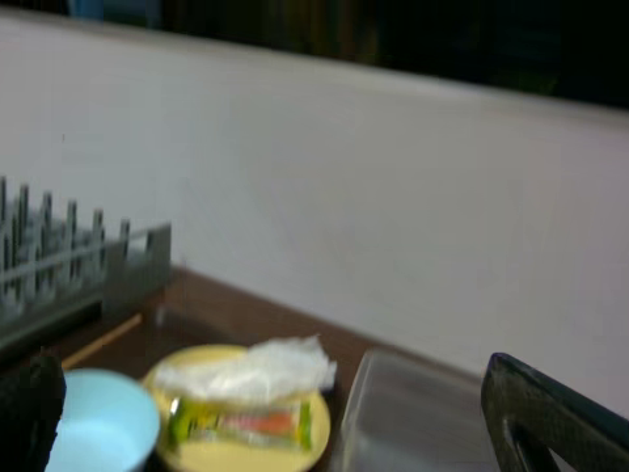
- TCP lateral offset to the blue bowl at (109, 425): Left: 5.5 inches.
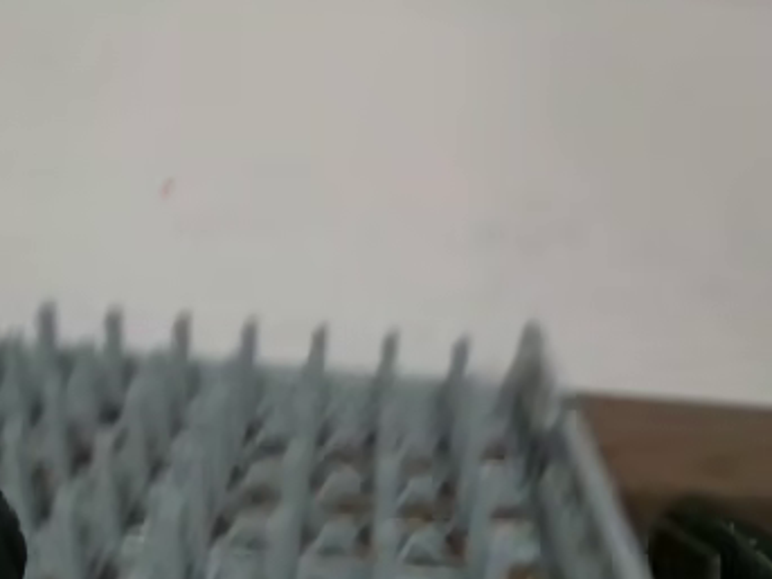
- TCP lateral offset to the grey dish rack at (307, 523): Left: 0.6 inches.
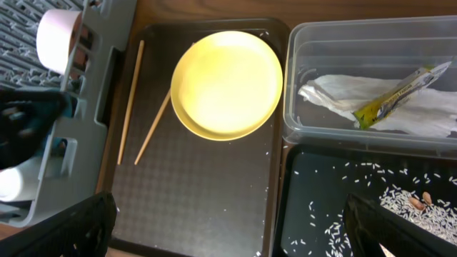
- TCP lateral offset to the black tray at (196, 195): Left: 2.0 inches.
